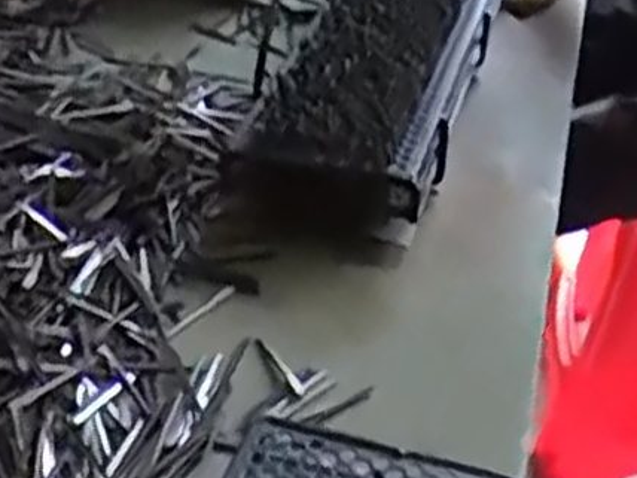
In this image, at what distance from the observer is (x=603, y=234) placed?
48.83 inches

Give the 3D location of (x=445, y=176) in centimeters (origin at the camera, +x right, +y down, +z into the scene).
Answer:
(10.2, -5.0, 85.0)

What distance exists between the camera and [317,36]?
90.3cm

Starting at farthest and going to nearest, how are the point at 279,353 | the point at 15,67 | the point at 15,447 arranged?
1. the point at 15,67
2. the point at 279,353
3. the point at 15,447

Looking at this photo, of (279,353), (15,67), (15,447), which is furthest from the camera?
(15,67)

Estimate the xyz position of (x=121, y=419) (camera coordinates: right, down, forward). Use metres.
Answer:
(-0.119, 0.109, 0.647)

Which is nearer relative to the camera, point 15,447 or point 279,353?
point 15,447

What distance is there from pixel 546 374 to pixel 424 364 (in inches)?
25.27

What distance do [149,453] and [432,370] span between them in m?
0.214

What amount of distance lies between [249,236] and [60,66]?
33.9 centimetres

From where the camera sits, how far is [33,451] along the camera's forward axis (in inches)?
24.41

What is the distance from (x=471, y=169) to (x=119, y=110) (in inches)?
12.19

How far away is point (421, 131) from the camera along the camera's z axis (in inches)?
32.23

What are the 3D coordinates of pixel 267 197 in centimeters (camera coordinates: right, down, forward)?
(-3.8, -3.1, 79.3)

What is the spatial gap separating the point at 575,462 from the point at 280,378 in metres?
0.813

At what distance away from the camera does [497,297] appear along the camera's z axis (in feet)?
2.545

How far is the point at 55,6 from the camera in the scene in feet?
3.558

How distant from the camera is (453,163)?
852 millimetres

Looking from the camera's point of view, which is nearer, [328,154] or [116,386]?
[116,386]

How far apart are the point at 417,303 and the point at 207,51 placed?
0.417 m

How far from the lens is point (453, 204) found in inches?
33.11

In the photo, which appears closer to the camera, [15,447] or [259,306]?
[15,447]

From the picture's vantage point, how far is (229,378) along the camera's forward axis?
0.681 metres
